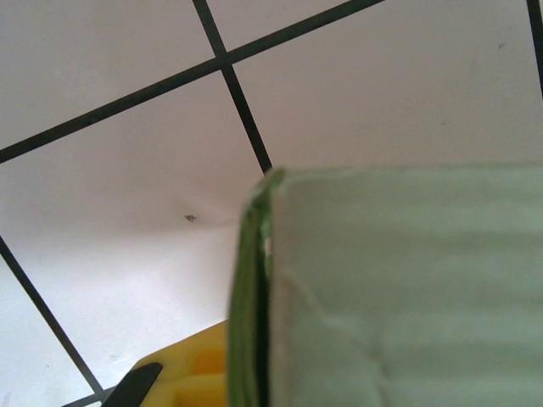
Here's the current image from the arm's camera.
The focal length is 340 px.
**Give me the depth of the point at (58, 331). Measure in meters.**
It's roughly 0.131m from the lens.

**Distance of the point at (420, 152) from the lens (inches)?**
I'd estimate 4.7in.

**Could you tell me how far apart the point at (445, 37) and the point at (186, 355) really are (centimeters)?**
12.1cm or so.

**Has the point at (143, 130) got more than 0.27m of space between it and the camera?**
No

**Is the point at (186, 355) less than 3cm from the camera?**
No

